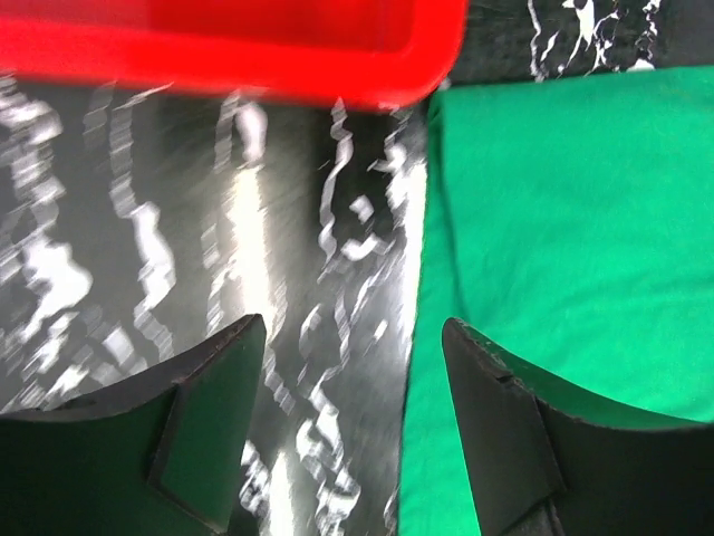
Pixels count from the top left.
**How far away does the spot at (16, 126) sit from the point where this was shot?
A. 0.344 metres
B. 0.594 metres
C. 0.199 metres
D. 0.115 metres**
C. 0.199 metres

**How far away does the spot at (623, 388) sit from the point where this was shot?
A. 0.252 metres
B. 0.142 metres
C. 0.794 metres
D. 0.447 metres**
A. 0.252 metres

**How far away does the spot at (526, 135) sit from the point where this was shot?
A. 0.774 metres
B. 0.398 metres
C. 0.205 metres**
C. 0.205 metres

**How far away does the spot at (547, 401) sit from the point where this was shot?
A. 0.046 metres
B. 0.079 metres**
B. 0.079 metres

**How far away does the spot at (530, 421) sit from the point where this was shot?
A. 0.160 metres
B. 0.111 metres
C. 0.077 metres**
C. 0.077 metres

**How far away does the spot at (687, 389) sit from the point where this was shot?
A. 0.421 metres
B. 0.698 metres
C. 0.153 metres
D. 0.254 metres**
D. 0.254 metres

